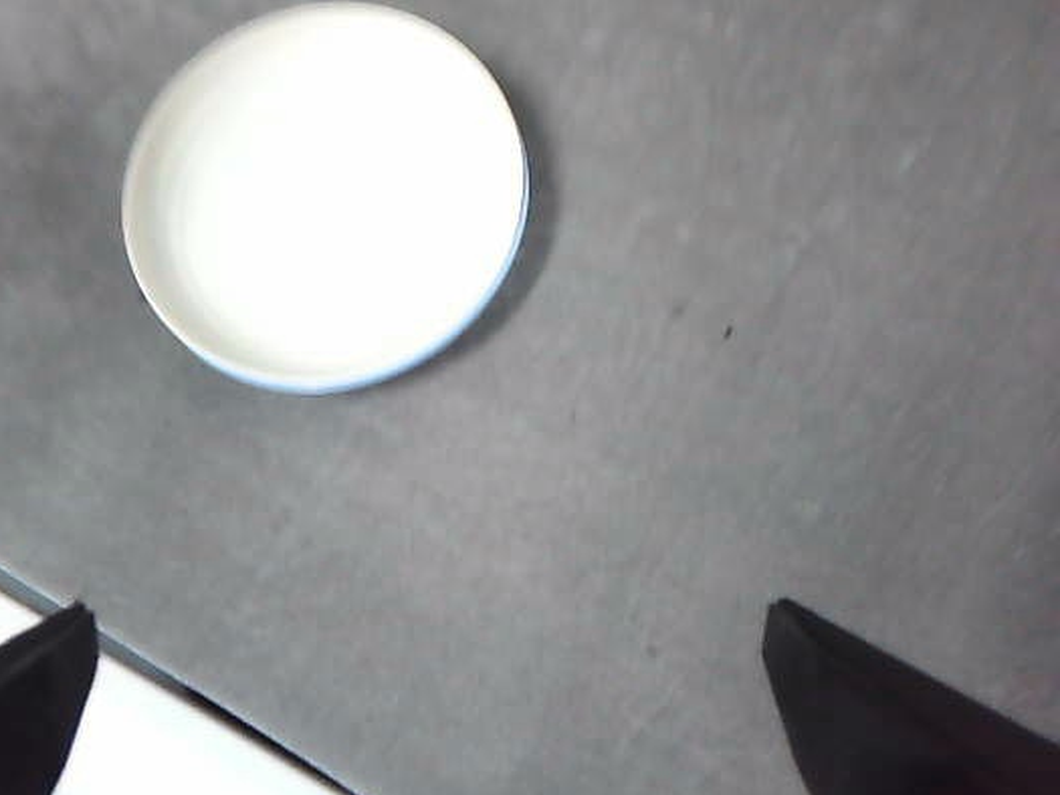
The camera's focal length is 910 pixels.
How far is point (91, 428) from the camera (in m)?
0.47
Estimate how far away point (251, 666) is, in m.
0.41
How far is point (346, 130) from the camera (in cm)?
48.8
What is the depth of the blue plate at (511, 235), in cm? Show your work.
Actual size ≈ 20.5 cm
Edges: (131, 270), (517, 126)
Apparent size = √((517 − 131)² + (270 − 126)²) = 412 px
Distance = focal length × actual size / apparent size = 910 × 20.5 / 412 = 45.3 cm
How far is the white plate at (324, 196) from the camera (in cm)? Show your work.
Actual size ≈ 20.5 cm
Edges: (141, 289), (509, 105)
Apparent size = √((509 − 141)² + (289 − 105)²) = 411 px
Distance = focal length × actual size / apparent size = 910 × 20.5 / 411 = 45.4 cm
